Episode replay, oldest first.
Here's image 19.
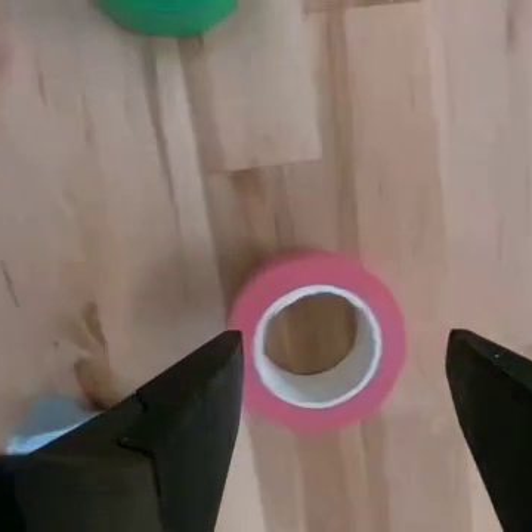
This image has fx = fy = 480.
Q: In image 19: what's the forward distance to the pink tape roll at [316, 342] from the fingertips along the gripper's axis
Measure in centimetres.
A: The approach-axis offset between the TCP and the pink tape roll at [316, 342] is 7.0 centimetres.
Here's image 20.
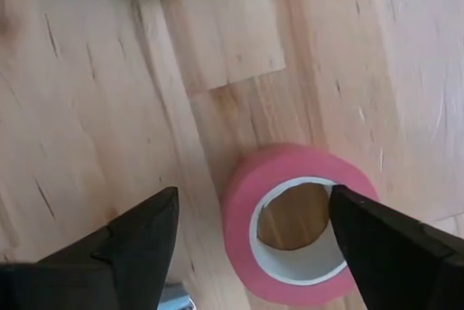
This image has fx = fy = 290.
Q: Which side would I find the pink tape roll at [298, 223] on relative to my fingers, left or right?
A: To reach the pink tape roll at [298, 223], the hand has to go right.
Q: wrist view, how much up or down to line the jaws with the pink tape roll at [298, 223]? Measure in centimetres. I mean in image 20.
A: In the wrist camera image, the vertical offset of the pink tape roll at [298, 223] from the gripper's pointing line is 2.3 centimetres down.
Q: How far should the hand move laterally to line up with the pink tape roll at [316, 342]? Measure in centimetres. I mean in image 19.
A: Taken left-right from the claw, the pink tape roll at [316, 342] is located 0.7 centimetres left.
